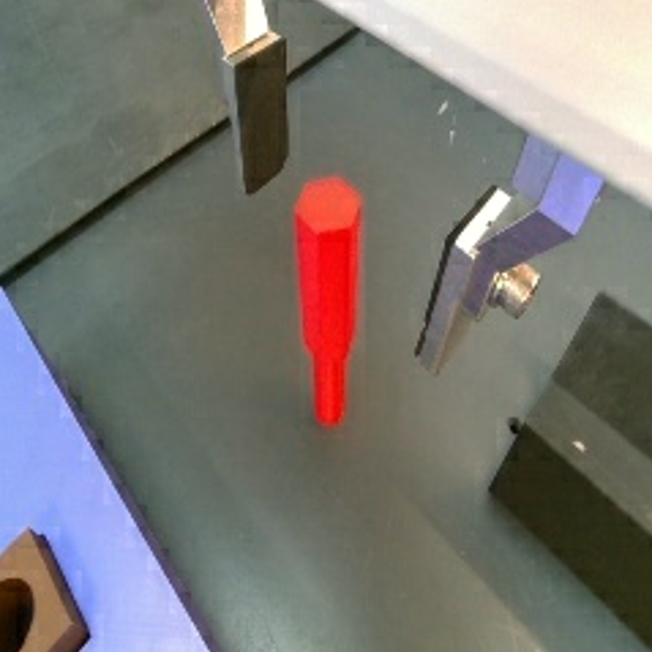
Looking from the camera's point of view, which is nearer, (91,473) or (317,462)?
(91,473)

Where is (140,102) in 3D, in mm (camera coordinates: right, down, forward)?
(-133, -121, 303)

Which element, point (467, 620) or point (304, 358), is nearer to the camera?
point (467, 620)

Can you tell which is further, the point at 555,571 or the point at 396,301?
the point at 396,301

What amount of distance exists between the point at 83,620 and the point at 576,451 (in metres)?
0.170

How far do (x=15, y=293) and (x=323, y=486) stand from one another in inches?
8.53

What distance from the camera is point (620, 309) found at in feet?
0.664

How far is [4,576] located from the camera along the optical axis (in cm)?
12.1

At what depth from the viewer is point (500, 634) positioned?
6.72 inches

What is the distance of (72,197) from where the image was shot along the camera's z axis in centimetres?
28.0

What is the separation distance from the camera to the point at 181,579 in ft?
0.593

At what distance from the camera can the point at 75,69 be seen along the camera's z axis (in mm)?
280

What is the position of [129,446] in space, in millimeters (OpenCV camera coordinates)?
(-99, 45, 211)

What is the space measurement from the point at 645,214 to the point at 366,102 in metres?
0.209

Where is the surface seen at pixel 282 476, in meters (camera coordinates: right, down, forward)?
(-0.021, 0.054, 0.203)

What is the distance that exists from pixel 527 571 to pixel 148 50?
13.27 inches

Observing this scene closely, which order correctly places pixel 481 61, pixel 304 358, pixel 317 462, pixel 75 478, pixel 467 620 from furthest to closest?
pixel 304 358, pixel 317 462, pixel 467 620, pixel 75 478, pixel 481 61

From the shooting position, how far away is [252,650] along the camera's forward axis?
0.551 feet

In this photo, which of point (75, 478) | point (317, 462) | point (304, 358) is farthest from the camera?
point (304, 358)

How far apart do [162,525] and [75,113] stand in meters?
0.218

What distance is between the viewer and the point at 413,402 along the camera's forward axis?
0.727 feet

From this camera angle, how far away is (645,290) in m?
0.257

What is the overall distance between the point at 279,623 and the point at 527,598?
103 millimetres
